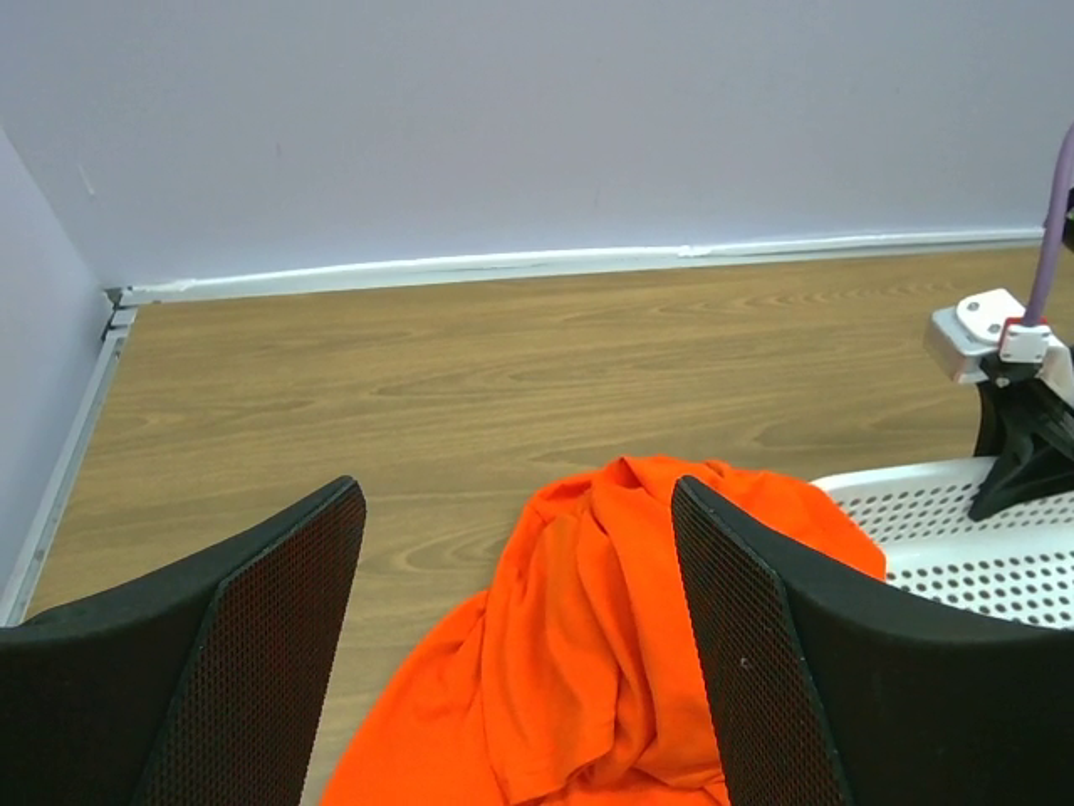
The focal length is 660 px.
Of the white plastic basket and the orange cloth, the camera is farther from the white plastic basket.
